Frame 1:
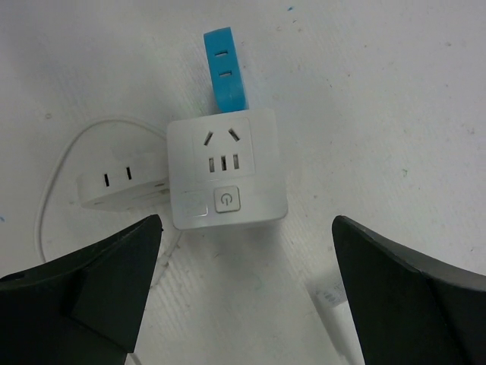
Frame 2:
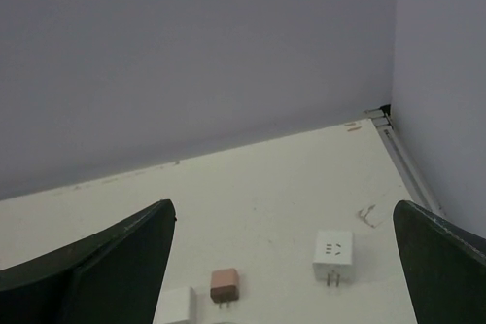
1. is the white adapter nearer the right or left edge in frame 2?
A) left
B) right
B
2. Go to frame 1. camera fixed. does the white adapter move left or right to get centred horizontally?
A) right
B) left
A
